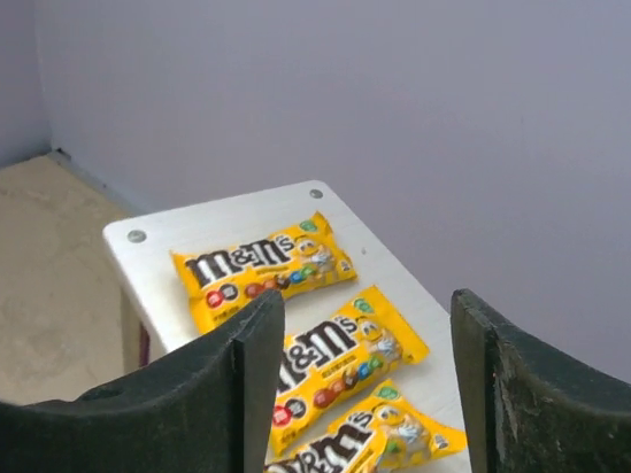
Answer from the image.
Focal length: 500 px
If I'm looking through this camera, how far away is the point at (317,307) (inches)? 14.1
distance from camera to the point at (75,216) (inches)? 33.8
Guess how far the point at (422,301) is from the lens. (Unit: inches) 15.2
How much further from the camera does the point at (270,449) appear to be than the point at (214,454) (inches)? 7.2
Guess how far the point at (507,171) is from the lens. (Unit: inches) 19.7
Camera-to-point at (535,108) range (inches)? 18.2
